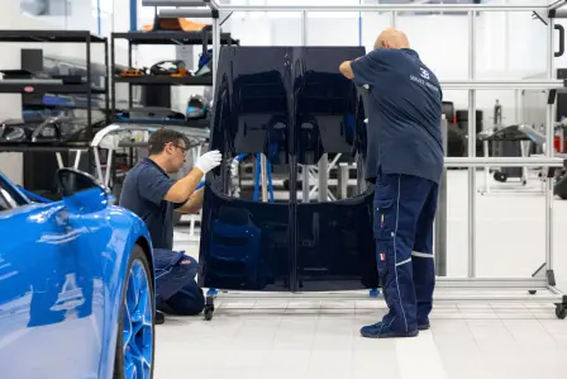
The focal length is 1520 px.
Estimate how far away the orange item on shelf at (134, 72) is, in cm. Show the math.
Endpoints: (120, 72), (144, 71)
Physical size ≈ 23.8 cm
Size in the image = √((144 − 120)² + (72 − 71)²) = 24 px
Depth = focal length × physical size ÷ size in the image = 1520 × 23.8 ÷ 24 = 1507.3 cm
